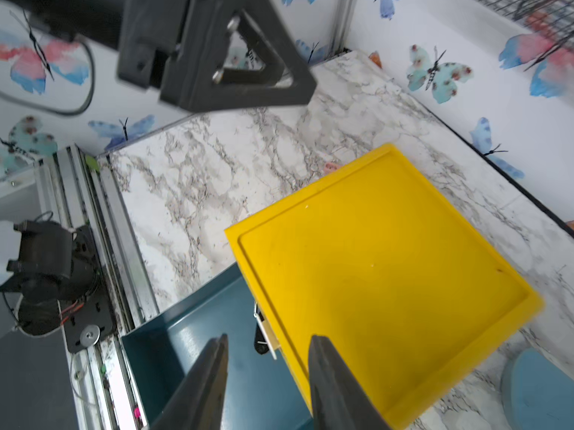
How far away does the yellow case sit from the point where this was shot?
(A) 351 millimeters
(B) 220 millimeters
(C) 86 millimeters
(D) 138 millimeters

B

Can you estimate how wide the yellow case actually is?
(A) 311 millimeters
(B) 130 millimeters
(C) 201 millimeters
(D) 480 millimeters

C

